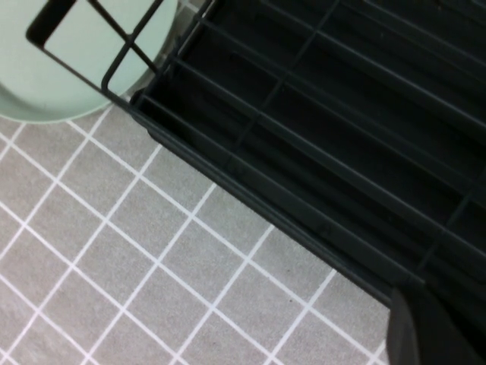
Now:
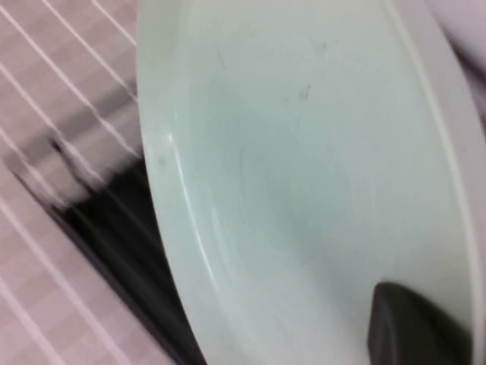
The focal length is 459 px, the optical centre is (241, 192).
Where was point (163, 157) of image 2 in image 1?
out of view
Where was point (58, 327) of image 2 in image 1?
[157, 243]
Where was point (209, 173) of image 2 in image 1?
out of view
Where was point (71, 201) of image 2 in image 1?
[130, 92]
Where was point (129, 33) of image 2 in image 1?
out of view
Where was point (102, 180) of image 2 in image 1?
[160, 55]
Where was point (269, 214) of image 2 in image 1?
out of view
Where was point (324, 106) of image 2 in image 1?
out of view
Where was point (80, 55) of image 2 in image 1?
out of view
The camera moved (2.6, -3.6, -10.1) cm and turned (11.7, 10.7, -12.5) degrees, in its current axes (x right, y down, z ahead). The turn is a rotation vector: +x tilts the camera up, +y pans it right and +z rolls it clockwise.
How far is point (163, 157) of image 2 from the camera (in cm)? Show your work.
Match in image 1: out of view, so can't triangulate
Estimated depth ≈ 23.5 cm
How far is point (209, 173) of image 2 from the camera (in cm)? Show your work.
Match in image 1: out of view, so can't triangulate
Estimated depth ≈ 21.8 cm
